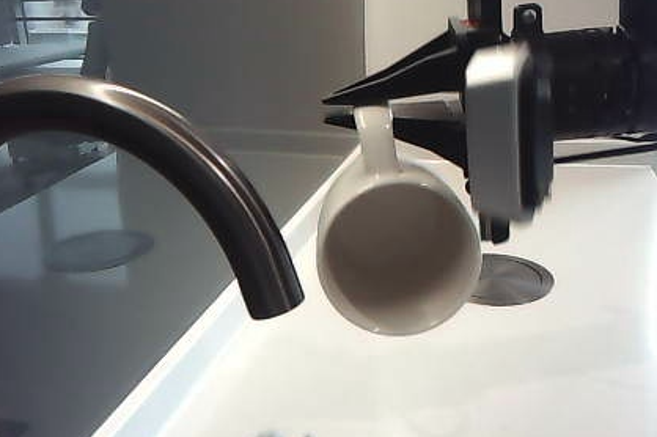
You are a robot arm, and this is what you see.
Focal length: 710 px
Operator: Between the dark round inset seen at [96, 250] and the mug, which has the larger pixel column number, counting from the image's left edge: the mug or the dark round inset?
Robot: The mug.
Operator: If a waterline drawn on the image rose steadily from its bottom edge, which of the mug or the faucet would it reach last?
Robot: The faucet.
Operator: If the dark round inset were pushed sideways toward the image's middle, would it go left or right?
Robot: Right.
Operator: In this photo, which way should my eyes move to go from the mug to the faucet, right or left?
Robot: Left.
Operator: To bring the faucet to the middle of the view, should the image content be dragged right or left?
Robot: Right.
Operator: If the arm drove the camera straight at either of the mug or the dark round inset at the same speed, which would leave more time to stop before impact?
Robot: The dark round inset.
